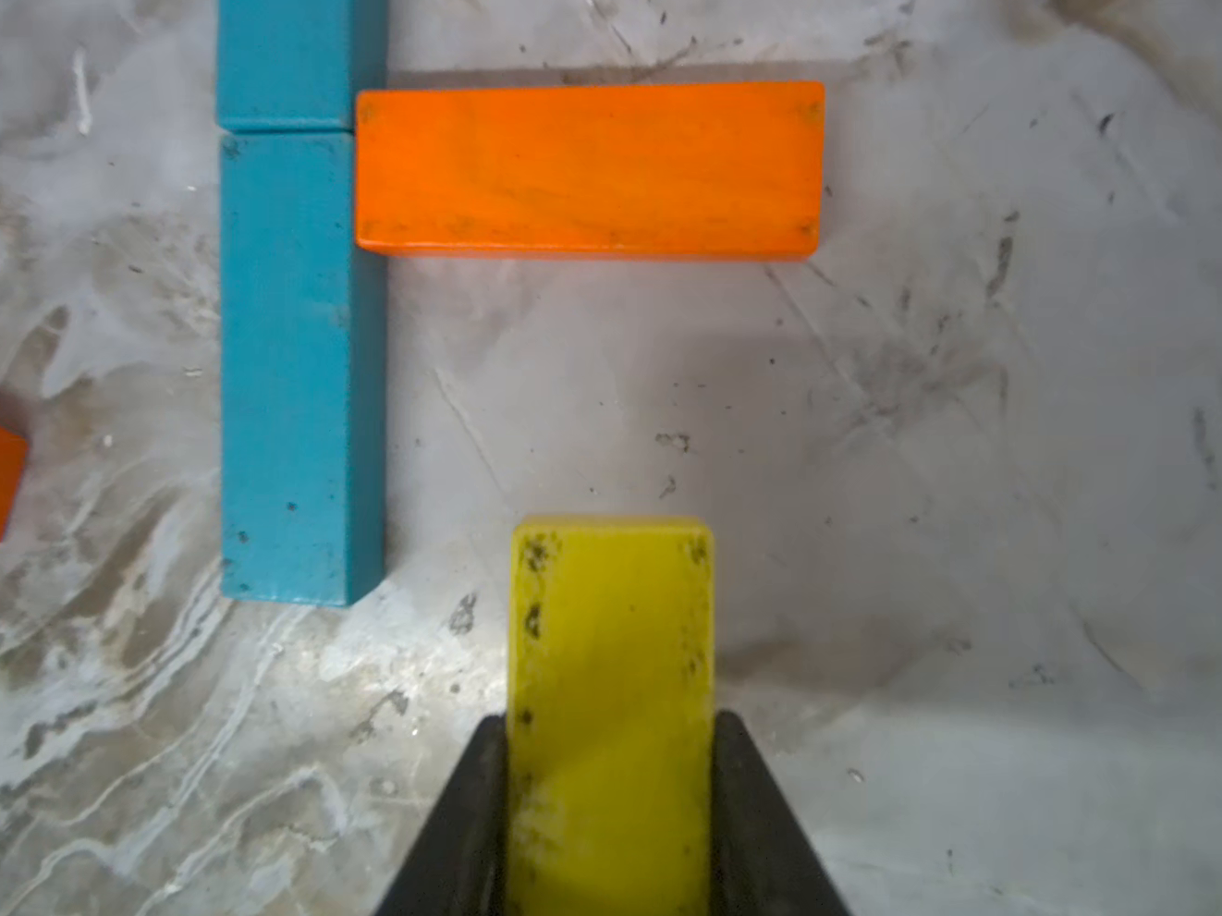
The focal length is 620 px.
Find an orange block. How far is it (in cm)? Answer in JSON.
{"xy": [645, 173], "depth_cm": 11.5}
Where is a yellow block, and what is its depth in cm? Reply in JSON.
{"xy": [615, 631], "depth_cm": 8.3}
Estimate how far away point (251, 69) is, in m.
0.12
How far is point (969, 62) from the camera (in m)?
0.12
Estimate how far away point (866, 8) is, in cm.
12.2
